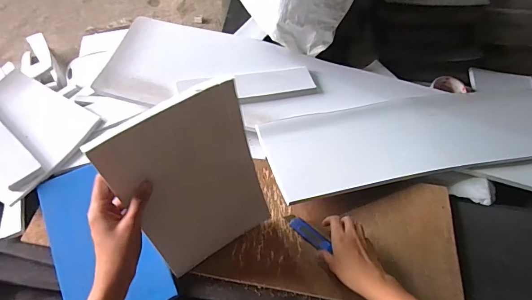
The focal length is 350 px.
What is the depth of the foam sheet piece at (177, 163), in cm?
45.7
